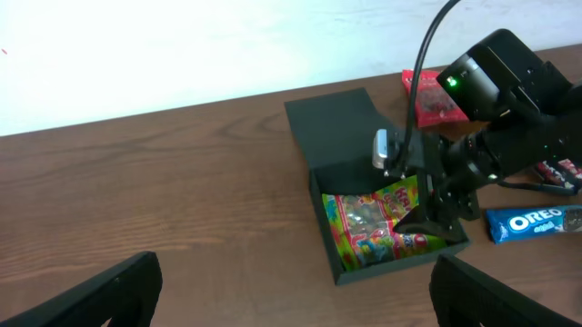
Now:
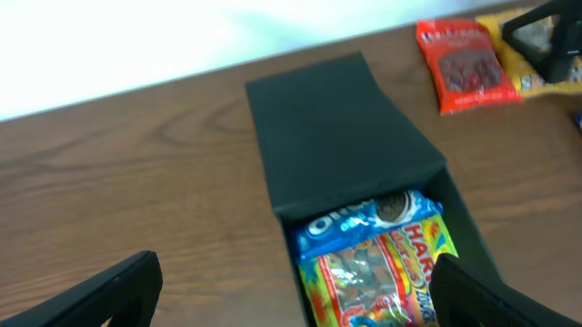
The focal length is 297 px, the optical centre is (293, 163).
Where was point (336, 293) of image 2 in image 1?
[347, 228]
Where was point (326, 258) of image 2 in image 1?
[343, 205]
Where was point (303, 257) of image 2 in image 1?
[328, 203]
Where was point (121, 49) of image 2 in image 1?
[205, 75]
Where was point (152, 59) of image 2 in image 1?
[222, 83]
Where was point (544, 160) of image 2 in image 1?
hidden
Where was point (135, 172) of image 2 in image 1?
[206, 153]
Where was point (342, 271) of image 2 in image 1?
[353, 214]
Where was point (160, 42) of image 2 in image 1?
[231, 72]
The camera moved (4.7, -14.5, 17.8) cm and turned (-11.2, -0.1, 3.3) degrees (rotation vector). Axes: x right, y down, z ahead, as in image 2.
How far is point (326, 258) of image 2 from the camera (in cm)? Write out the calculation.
In image 1: (343, 205)
Lens distortion: small
Corrected for the turn = (343, 205) rotated by (11.2, 0.1, -3.3) degrees = (344, 144)
Disparity in y = 144 - 258 = -114 px
Pixels from centre = 144 - 163 = -19 px
Depth = (focal length * move down - pixels from centre * move ahead) / disparity = (297 * (-14.5) - (-19) * 17.8) / (-114) = (-4306.5 - (-338.2)) / (-114) = -3968.3 / (-114) = 34.8 cm
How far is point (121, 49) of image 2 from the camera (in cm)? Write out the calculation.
In image 1: (205, 75)
Lens distortion: small
Corrected for the turn = (205, 75) rotated by (11.2, 0.1, -3.3) degrees = (191, 13)
Disparity in x = 191 - 121 = 70 px
Pixels from centre = 191 - 293 = -102 px
Depth = (focal length * move right - pixels from centre * move ahead) / disparity = (297 * 4.7 - (-102) * 17.8) / 70 = (1395.9 - (-1815.6)) / 70 = 3211.5 / 70 = 45.9 cm
